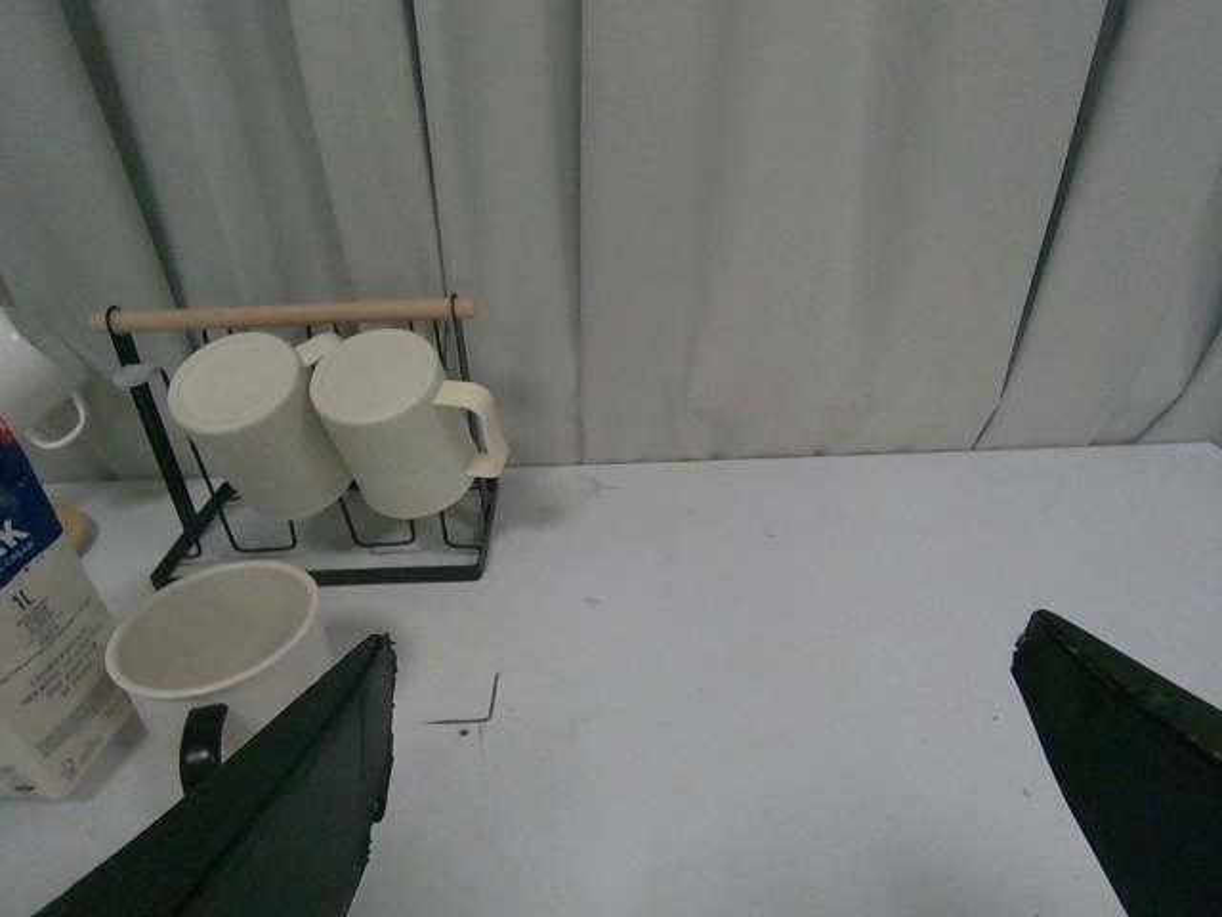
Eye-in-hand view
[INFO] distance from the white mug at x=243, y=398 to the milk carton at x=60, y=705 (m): 0.174
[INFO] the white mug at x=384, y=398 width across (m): 0.084
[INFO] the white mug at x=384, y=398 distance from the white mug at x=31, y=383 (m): 0.251
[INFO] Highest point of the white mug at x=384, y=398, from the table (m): 0.169
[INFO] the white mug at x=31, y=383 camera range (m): 0.480
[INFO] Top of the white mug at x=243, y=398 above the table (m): 0.172
